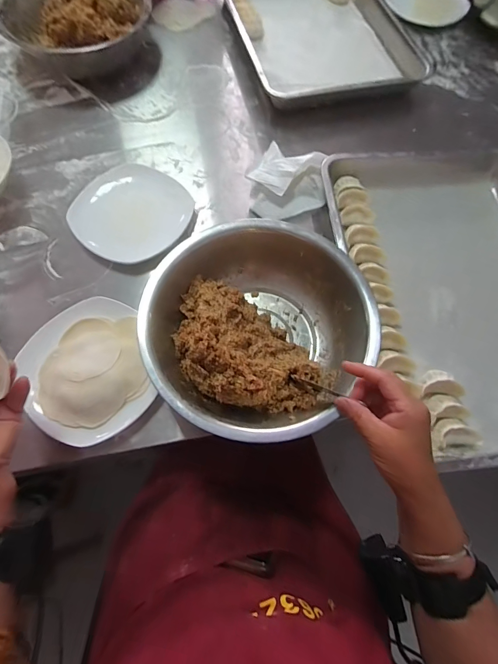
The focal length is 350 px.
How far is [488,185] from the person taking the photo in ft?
1.957

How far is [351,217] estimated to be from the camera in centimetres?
55.2

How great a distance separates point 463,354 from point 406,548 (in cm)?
29.6

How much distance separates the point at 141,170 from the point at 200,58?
35.9 cm

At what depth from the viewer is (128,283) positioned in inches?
20.57

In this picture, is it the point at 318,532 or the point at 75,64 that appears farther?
the point at 75,64

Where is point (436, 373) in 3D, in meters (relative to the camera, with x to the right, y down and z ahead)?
(0.247, 0.054, 0.458)

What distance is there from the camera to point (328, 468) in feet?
2.213

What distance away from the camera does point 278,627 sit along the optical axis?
0.917 ft

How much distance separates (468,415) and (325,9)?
0.898 metres

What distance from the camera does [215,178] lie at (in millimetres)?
600

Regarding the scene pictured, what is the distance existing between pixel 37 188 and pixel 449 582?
2.445 feet

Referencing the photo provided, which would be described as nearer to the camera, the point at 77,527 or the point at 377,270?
the point at 377,270

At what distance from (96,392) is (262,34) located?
79.0cm

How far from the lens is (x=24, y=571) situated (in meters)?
0.309

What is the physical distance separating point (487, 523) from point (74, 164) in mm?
1384

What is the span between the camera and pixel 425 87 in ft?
2.306

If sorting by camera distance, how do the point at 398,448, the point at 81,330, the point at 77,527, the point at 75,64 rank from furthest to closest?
the point at 77,527 > the point at 75,64 > the point at 81,330 > the point at 398,448

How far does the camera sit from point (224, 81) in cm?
70.2

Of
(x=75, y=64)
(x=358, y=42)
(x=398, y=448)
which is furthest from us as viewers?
(x=358, y=42)

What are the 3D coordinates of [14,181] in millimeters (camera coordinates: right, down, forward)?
(-393, -252, 582)

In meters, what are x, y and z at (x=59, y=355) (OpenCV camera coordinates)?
(-0.250, 0.031, 0.458)

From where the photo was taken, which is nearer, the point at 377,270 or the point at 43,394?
the point at 43,394
